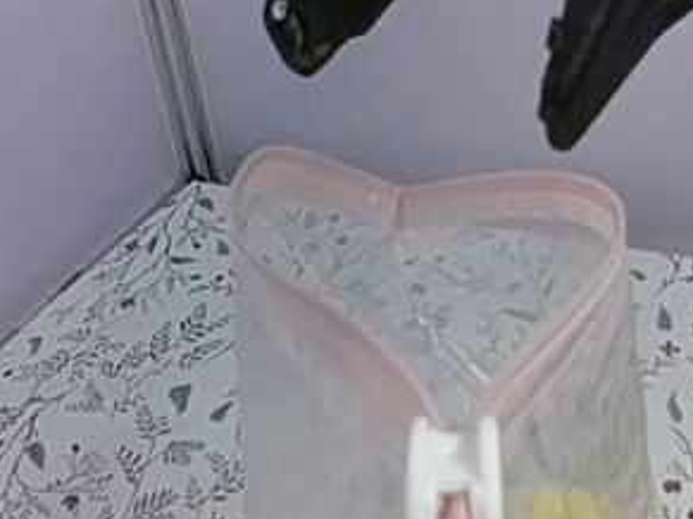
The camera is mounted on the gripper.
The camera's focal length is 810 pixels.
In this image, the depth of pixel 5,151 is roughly 68.3 cm.
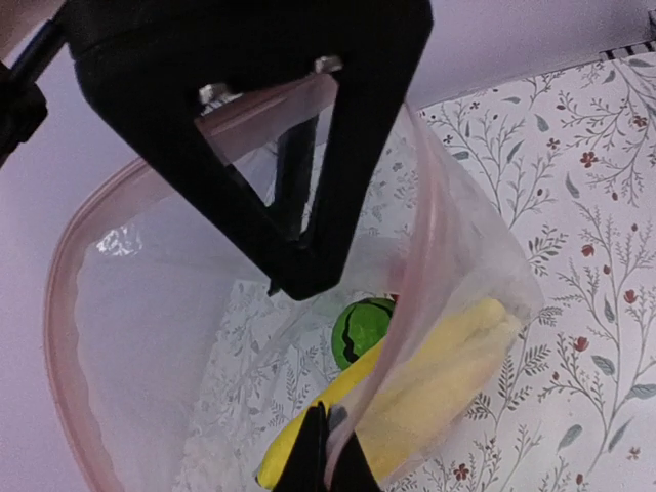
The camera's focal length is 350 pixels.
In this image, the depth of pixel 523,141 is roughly 33.4 cm.
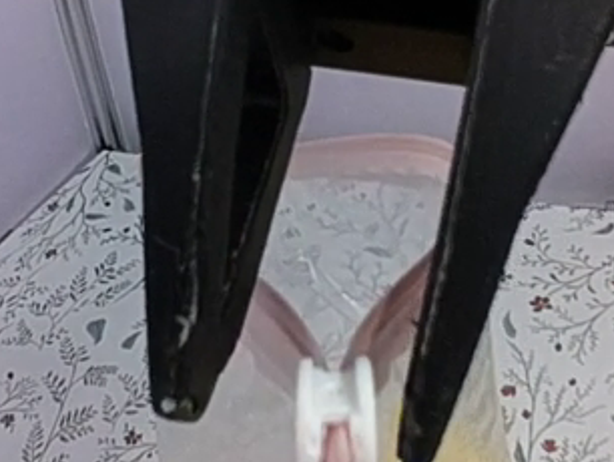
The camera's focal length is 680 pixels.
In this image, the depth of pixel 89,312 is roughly 61.0 cm.
